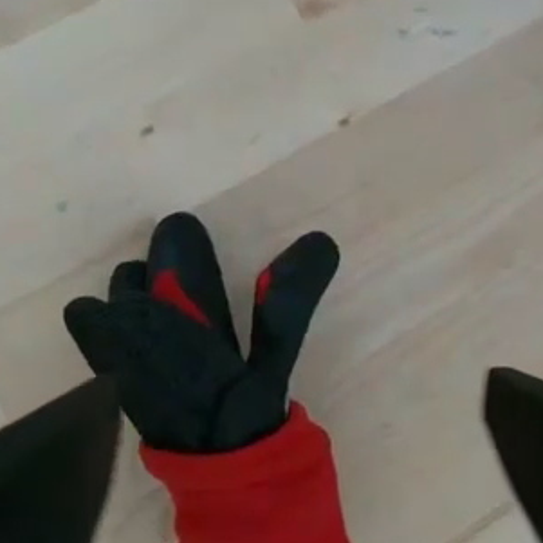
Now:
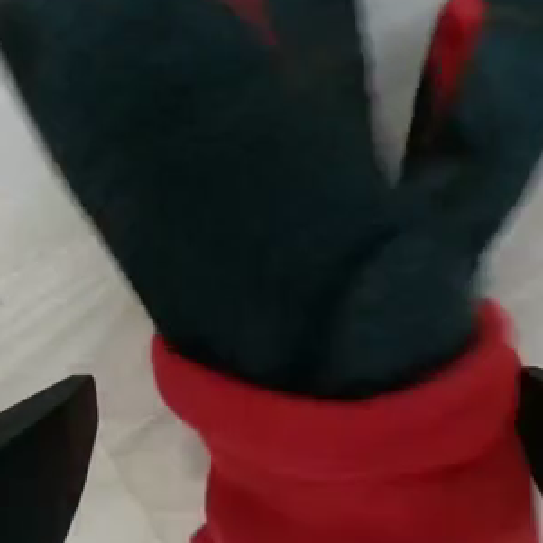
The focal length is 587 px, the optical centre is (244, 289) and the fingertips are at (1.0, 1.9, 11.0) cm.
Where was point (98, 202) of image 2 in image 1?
[114, 386]
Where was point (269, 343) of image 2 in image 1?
[191, 435]
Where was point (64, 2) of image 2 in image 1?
[104, 312]
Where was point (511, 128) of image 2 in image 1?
[290, 325]
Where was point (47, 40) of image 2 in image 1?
[95, 327]
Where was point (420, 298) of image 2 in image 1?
[259, 401]
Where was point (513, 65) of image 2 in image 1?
[284, 302]
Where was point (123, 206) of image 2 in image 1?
[126, 387]
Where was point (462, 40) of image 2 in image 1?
[262, 294]
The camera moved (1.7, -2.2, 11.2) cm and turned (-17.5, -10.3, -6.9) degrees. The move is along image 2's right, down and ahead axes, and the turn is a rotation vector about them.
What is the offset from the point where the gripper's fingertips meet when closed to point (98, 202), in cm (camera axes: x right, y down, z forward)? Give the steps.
Same point in image 1: (114, 386)
Lens distortion: small
Without the rotation = (114, 386) rotated by (17.5, 10.3, 6.9) degrees = (222, 195)
Parallax in x = 222 − 98 = 124 px
Pixels from centre = 222 − 244 = -22 px
Depth = (focal length × move right − pixels from centre × move ahead) ÷ parallax = (587 × 1.7 − (-22) × 11.2) ÷ 124 = (997.9 − (-246.4)) ÷ 124 = 1244.3 ÷ 124 = 10.0 cm
Right of the camera = (x − centre x) × depth ÷ focal length = (98 − 244) × 10.0 ÷ 587 = -2.5 cm
Down from the camera = (y − centre y) × depth ÷ focal length = (202 − 289) × 10.0 ÷ 587 = -1.5 cm
Offset = (right, down, depth) − fingertips = (-2.5, -1.5, 10.0) − (1.0, 1.9, 11.0) = (-3.5, -3.4, -1.0) cm
Is that point where the fingertips would close? no
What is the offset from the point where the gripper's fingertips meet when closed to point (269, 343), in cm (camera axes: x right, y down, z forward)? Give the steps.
Same point in image 1: (191, 435)
Lens distortion: small
Without the rotation = (191, 435) rotated by (17.5, 10.3, 6.9) degrees = (291, 252)
Parallax in y = 252 − 343 = -91 px
Pixels from centre = 252 − 289 = -37 px
Depth = (focal length × move down − pixels from centre × move ahead) ÷ parallax = (587 × (-2.2) − (-37) × 11.2) ÷ (-91) = (-1291.4 − (-414.4)) ÷ (-91) = -877 ÷ (-91) = 9.6 cm
Right of the camera = (x − centre x) × depth ÷ focal length = (269 − 244) × 9.6 ÷ 587 = 0.4 cm
Down from the camera = (y − centre y) × depth ÷ focal length = (343 − 289) × 9.6 ÷ 587 = 0.9 cm
Offset = (right, down, depth) − fingertips = (0.4, 0.9, 9.6) − (1.0, 1.9, 11.0) = (-0.6, -1.0, -1.4) cm
Is that point where the fingertips would close? maybe
